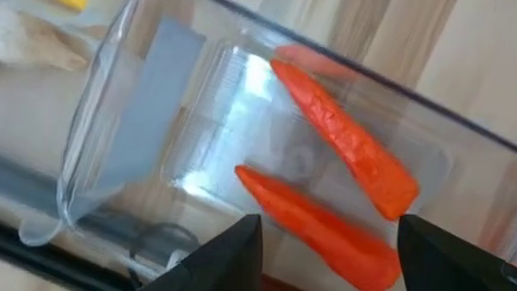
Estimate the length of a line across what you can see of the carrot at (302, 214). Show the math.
Actual size ≈ 15.1 cm
Endpoints: (236, 166), (394, 282)
Size in the image = sqrt((394 - 236)^2 + (282 - 166)^2) = 196 px
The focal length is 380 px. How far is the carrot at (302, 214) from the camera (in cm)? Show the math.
Depth = focal length * actual size / size in the image = 380 * 15.1 / 196 = 29.3 cm
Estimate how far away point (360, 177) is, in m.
0.271
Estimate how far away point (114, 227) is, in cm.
30.0
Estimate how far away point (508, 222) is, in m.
0.301
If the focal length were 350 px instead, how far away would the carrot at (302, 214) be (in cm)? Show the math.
Depth = focal length * actual size / size in the image = 350 * 15.1 / 196 = 27.0 cm
